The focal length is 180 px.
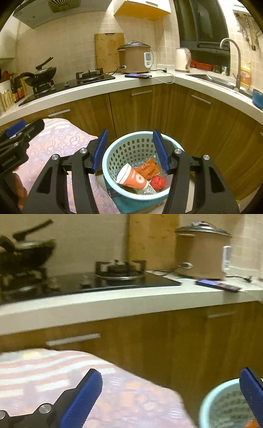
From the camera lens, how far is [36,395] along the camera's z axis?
0.283 metres

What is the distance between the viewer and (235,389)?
1.203 feet

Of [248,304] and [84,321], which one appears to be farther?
[248,304]

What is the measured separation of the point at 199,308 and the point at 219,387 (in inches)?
10.85

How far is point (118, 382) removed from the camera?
32.3 centimetres

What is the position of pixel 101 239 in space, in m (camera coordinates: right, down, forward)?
(-0.181, -0.432, 0.914)

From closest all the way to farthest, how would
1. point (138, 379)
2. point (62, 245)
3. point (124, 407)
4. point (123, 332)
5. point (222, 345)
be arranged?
point (124, 407) → point (138, 379) → point (123, 332) → point (222, 345) → point (62, 245)

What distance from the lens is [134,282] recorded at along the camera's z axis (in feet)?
1.946

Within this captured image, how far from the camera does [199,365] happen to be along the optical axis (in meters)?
0.661

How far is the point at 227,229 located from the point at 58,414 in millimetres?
1421

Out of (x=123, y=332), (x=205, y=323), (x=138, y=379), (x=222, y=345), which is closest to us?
(x=138, y=379)

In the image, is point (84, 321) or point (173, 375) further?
point (173, 375)

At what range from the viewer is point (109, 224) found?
894mm

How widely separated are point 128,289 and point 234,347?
1.727ft

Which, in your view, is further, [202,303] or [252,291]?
[252,291]

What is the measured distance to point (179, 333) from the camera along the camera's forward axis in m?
0.566

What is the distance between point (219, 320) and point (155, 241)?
0.596 metres

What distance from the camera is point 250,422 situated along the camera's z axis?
33.6 cm

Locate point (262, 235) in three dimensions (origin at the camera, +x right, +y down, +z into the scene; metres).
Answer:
(0.935, -0.655, 0.988)

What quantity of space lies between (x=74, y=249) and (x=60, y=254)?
0.083 meters

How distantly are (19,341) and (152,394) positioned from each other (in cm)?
35.3

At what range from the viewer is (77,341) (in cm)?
46.2

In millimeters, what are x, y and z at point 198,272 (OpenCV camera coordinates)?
(274, -204, 702)
